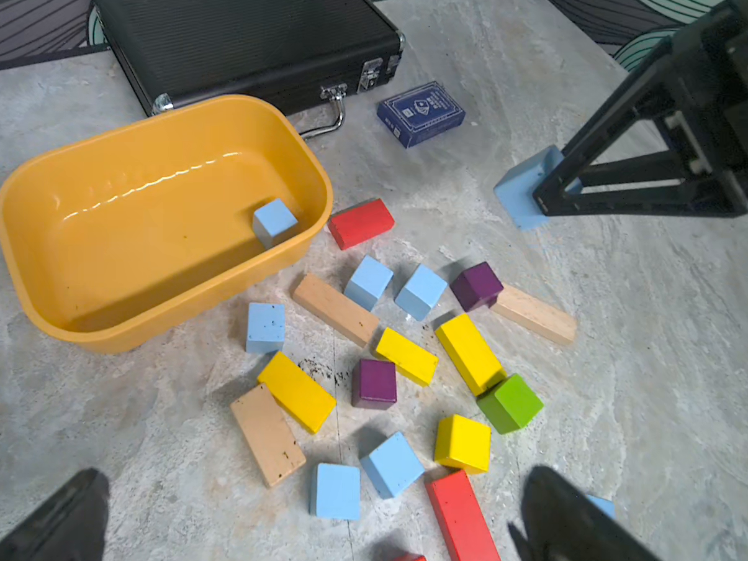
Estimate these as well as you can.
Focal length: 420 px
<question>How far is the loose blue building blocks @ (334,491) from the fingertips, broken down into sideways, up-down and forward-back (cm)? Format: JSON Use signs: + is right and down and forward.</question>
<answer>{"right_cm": 1.3, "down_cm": 17.8, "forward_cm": 11.8}</answer>
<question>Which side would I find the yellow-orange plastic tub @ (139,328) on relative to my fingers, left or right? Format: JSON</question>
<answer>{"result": "left"}</answer>
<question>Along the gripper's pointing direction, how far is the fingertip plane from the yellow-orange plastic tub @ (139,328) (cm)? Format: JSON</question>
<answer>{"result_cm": 17.3}</answer>
